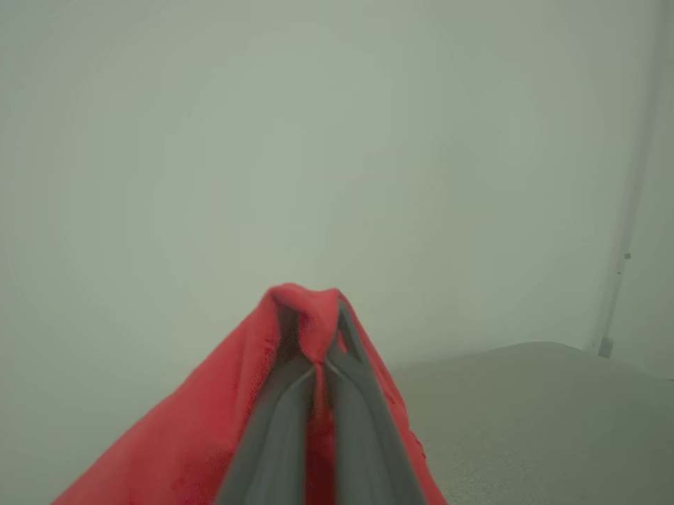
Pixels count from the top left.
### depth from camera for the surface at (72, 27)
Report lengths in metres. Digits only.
0.503

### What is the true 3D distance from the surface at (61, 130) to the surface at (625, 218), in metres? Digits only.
1.314

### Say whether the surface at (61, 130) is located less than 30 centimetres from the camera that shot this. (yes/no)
No

